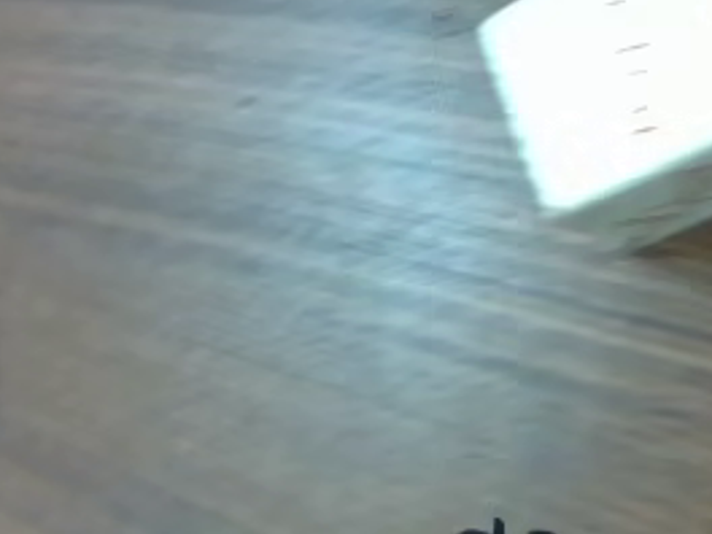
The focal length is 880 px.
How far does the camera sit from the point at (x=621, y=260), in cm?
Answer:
About 13.0 cm.
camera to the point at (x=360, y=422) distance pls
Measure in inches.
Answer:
About 6.0 in.
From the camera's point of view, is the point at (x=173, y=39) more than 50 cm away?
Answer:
No.
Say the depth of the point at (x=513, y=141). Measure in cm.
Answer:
About 14.3 cm.
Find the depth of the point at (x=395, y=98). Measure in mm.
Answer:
About 158 mm.
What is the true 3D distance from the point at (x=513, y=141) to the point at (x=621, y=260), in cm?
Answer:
About 2.8 cm.
